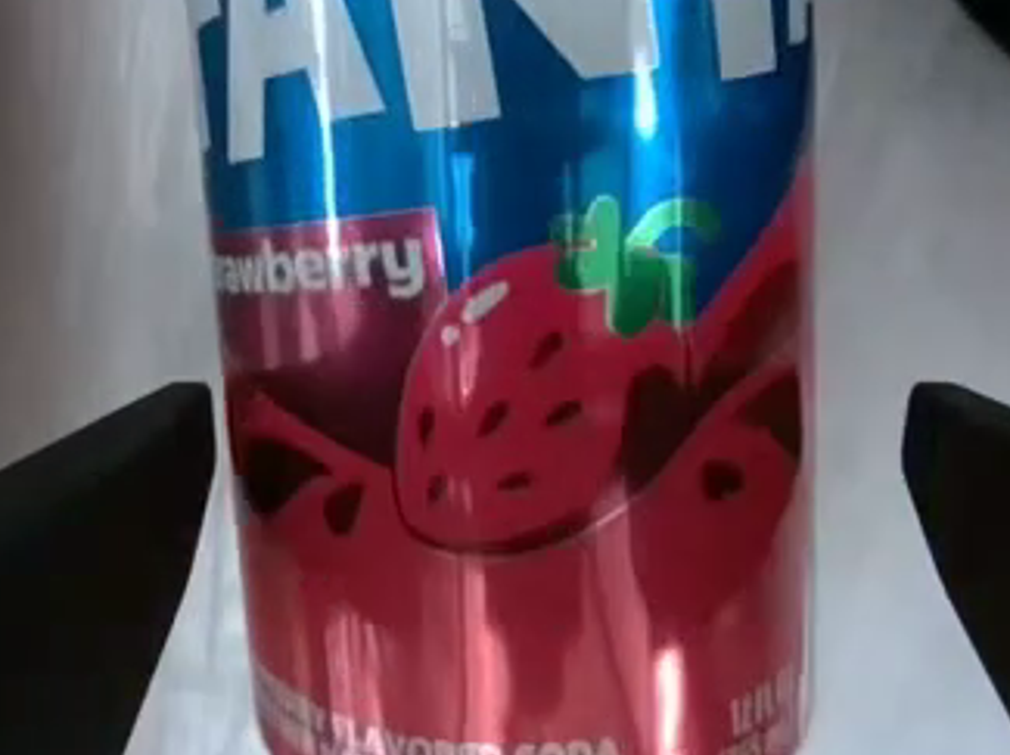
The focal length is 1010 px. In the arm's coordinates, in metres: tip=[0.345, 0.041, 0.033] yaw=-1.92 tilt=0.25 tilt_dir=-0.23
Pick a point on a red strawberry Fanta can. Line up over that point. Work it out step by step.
Red strawberry Fanta can: pixel (495, 240)
Where the gripper would land: (548, 424)
Offset right in the picture: about -0.005 m
Offset up in the picture: about 0.023 m
Picture right, in the arm's axes = (cos(yaw), sin(yaw)) = (cos(-1.92), sin(-1.92)) = (-0.342, -0.940)
Picture up, in the arm's axes = (-sin(yaw), cos(yaw)) = (0.940, -0.342)
Move = offset right * picture right + offset up * picture up = -0.005 * (-0.342, -0.940) + 0.023 * (0.940, -0.342) = (0.023, -0.003) m
New position = tip + move = (0.345, 0.041) + (0.023, -0.003) = (0.368, 0.038) m
Length of the move = sqrt(0.023^2 + (-0.003)^2) = 0.023 m
Lined up already (within 0.02 m)? 0.023 >= 0.02, so no
